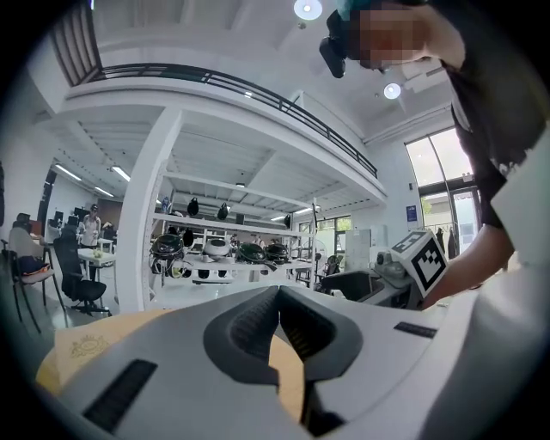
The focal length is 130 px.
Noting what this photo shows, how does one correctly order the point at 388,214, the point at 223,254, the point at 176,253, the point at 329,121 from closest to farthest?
the point at 176,253, the point at 223,254, the point at 329,121, the point at 388,214

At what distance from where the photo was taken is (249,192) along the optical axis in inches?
55.97

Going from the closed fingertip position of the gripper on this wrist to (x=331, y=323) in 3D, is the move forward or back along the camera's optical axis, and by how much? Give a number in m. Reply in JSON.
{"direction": "back", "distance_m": 0.055}

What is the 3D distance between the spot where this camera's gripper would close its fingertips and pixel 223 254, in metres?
1.39

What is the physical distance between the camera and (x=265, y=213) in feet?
17.71

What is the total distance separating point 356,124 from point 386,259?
16.781 ft

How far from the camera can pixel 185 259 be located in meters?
1.17

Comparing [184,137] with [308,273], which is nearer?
[184,137]

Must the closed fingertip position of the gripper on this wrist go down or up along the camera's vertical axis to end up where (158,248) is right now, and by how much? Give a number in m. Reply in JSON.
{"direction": "down", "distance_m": 0.200}

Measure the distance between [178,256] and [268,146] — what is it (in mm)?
1765

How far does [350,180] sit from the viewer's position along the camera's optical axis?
243.0 cm

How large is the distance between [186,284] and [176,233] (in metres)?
0.70

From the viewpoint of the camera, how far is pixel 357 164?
2410 mm

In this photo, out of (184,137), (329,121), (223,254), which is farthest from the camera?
(329,121)

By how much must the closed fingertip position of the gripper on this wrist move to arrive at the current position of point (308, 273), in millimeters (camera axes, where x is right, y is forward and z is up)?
(974, 3956, -1711)

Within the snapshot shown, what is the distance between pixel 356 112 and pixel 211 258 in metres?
5.55

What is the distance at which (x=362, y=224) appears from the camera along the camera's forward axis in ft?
13.39

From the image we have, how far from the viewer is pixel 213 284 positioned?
1.65m

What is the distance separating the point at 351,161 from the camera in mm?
2311

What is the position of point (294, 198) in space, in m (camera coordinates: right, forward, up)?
(0.544, 4.358, 0.762)

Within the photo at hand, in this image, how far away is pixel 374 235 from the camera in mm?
3517

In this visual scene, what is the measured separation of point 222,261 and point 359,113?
220.23 inches

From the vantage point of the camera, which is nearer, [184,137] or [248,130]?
[248,130]

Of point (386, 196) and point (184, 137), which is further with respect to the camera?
point (386, 196)

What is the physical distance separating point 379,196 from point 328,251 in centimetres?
311.3

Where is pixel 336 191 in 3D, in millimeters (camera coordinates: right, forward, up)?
(1512, 3183, 763)

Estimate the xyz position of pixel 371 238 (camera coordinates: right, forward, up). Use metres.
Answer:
(2.926, 3.560, -0.567)
